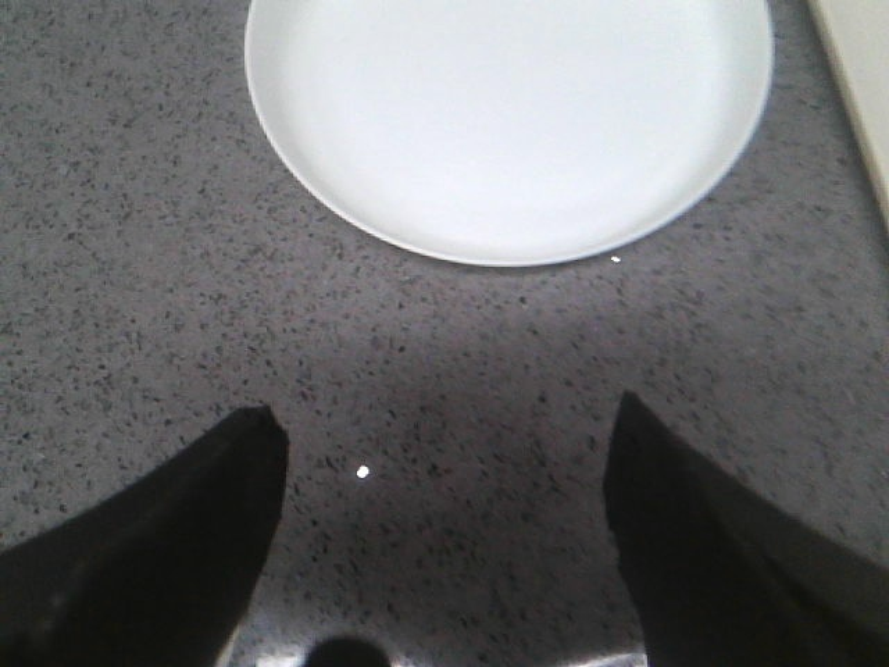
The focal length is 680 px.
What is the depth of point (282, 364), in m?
0.225
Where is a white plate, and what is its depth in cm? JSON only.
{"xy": [506, 125], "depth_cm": 25.2}
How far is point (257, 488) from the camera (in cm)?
10.0
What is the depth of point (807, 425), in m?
0.209
